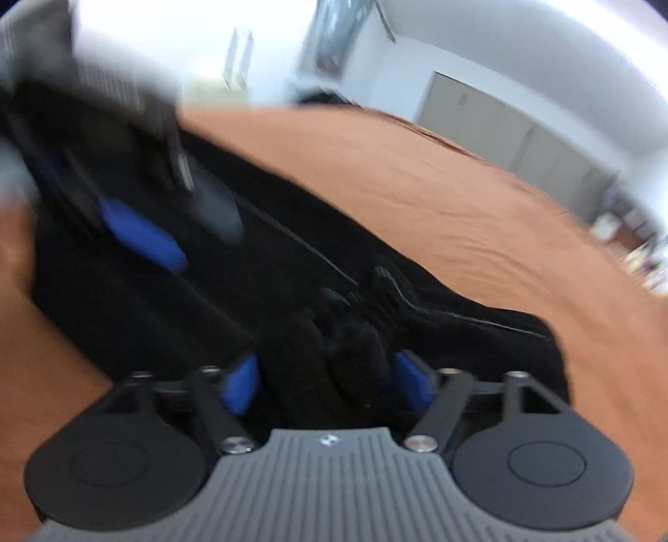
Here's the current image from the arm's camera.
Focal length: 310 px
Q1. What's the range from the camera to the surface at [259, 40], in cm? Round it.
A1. 176 centimeters

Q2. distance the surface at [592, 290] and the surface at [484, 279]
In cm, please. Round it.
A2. 44 centimeters

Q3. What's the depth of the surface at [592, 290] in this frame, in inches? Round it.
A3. 22 inches

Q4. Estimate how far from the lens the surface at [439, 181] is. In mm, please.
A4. 737 millimeters

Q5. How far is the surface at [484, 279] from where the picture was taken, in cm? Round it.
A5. 41 centimeters

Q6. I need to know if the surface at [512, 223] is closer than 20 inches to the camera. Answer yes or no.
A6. no

